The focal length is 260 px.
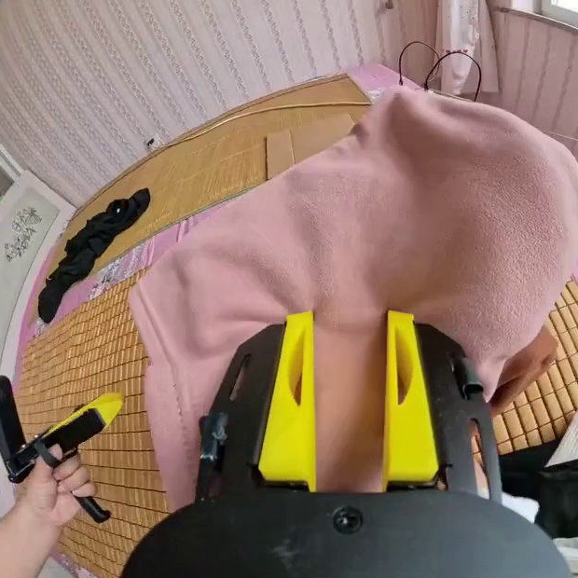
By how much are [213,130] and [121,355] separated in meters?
0.977

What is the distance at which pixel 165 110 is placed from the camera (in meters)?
1.122

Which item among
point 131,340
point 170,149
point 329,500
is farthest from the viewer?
point 170,149

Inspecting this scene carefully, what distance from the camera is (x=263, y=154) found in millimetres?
732

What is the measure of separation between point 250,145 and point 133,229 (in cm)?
46.5

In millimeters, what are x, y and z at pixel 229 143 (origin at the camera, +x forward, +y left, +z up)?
(883, 233, 528)

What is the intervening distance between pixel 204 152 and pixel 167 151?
376 millimetres

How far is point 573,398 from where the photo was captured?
0.559ft

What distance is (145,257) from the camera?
0.675 meters

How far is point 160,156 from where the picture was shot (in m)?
1.132

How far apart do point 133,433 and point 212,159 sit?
32.71 inches

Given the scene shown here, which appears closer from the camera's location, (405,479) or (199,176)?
(405,479)

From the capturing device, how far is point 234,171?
737 millimetres

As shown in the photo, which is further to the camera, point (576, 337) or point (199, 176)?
point (199, 176)

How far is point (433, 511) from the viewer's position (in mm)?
35

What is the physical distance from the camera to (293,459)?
0.060 meters

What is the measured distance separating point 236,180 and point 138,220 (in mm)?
392

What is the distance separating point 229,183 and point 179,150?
587mm

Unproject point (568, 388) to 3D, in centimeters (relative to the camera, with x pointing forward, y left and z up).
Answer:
(18.1, -33.9, -11.8)

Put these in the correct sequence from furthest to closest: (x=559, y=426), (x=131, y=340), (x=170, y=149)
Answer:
1. (x=170, y=149)
2. (x=131, y=340)
3. (x=559, y=426)

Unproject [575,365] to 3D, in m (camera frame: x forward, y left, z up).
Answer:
(0.187, -0.360, -0.091)

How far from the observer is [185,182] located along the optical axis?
830 mm

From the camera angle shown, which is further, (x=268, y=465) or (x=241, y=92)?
(x=241, y=92)
